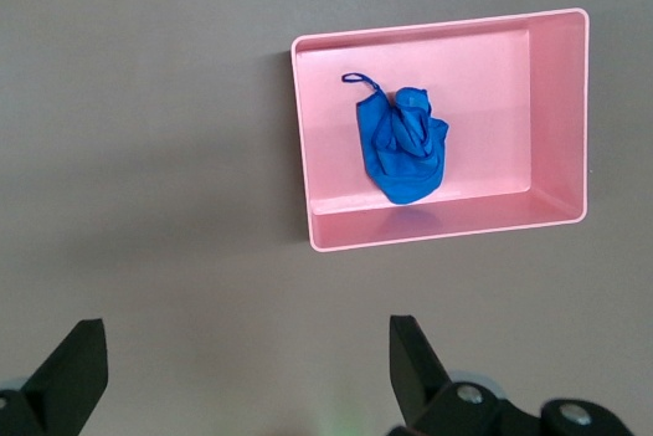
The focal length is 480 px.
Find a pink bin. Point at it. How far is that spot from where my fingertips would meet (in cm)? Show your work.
Where the fingertips would meet: at (248, 326), depth ≈ 16.4 cm
Pink bin: at (504, 80), depth ≈ 61.1 cm
Forward = object depth - fingertip depth = 61.1 - 16.4 = 44.7 cm
Right of the fingertips ≈ 29.8 cm
Down from the fingertips ≈ -15.0 cm
Total distance = √(forward² + right² + down²) = √(44.7² + 29.8² + (-15.0)²) = 55.8 cm
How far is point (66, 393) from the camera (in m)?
0.122
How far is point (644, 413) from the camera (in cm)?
71.3
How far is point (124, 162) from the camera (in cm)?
61.9
